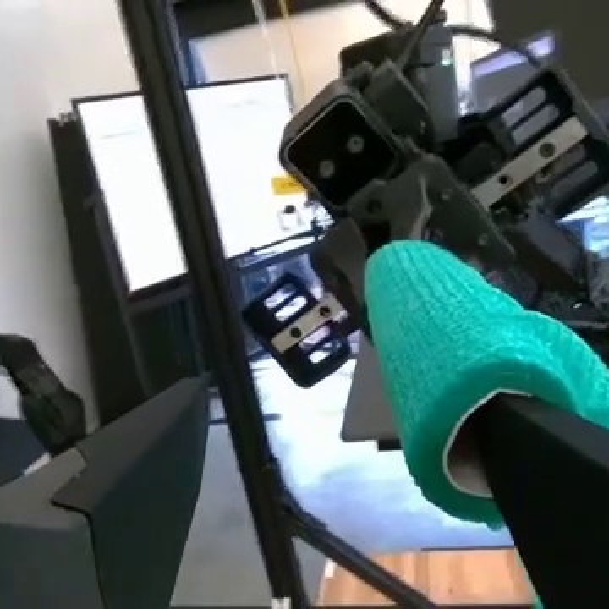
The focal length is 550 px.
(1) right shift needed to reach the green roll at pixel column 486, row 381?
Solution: yep
